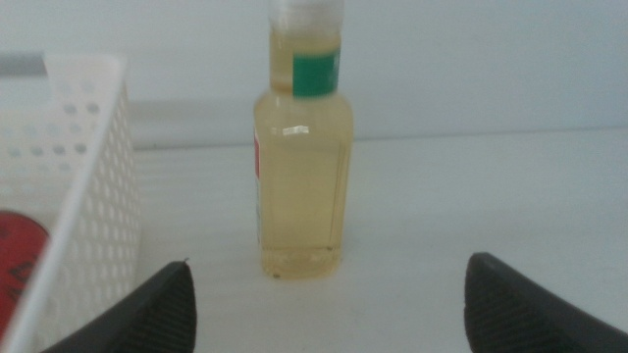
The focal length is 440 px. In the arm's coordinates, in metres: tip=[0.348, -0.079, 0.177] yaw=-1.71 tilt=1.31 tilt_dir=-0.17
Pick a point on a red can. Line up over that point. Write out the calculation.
Red can: at (18, 265)
Where the gripper would land: below the picture
Error right in the picture ≈ -0.160 m
Error up in the picture ≈ 0.096 m
Picture right, in the arm's axes = (cos(yaw), sin(yaw)) = (cos(-1.71), sin(-1.71)) = (-0.139, -0.990)
Picture up, in the arm's axes = (-sin(yaw), cos(yaw)) = (0.990, -0.139)
Move = error right * picture right + error up * picture up = -0.160 * (-0.139, -0.990) + 0.096 * (0.990, -0.139) = (0.117, 0.145) m
Goal = tip + move = (0.348, -0.079) + (0.117, 0.145) = (0.465, 0.066) m
Length of the move = sqrt(0.117^2 + 0.145^2) = 0.186 m
Already lined up (within 0.02 m)? 0.186 >= 0.02, so no
